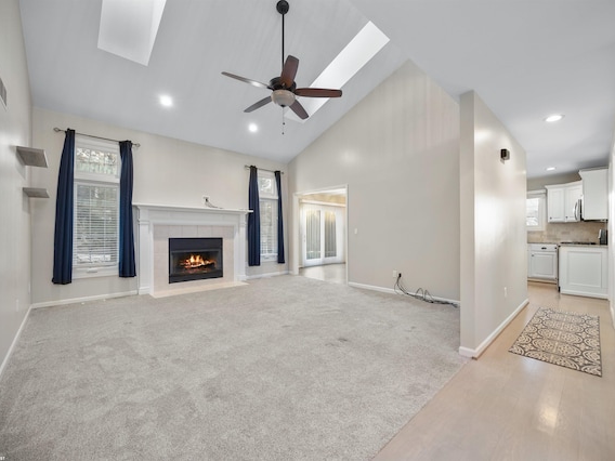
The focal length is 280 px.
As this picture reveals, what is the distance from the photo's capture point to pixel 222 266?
6248 mm

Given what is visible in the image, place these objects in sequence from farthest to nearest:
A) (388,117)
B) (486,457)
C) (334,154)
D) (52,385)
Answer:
(334,154)
(388,117)
(52,385)
(486,457)

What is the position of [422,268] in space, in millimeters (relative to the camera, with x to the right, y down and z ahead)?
(1962, 649, 4573)

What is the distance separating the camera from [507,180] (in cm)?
325

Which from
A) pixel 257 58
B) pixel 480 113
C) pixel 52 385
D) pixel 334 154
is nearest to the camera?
pixel 52 385

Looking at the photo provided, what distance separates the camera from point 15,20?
2903mm

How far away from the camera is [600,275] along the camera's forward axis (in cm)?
434

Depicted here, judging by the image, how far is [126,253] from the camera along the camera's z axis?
16.1ft

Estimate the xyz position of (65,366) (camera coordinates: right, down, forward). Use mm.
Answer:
(-2011, 1136, 2438)

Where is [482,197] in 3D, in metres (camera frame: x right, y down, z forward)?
(1.69, -0.32, 2.57)

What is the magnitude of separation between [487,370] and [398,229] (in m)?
2.92

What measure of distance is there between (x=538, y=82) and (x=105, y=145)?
6.03 m

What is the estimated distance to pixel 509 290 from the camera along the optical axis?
3.33 m

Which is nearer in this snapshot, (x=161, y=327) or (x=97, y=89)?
(x=161, y=327)

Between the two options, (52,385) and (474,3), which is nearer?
(474,3)

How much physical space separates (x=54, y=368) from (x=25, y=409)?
63 centimetres

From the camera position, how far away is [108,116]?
15.7ft

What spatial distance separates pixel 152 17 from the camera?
3.66 meters

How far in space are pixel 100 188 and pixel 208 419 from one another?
185 inches

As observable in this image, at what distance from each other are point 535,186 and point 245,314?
6743 mm

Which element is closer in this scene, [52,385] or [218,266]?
[52,385]

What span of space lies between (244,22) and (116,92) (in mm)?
2242

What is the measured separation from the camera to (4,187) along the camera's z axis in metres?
2.54
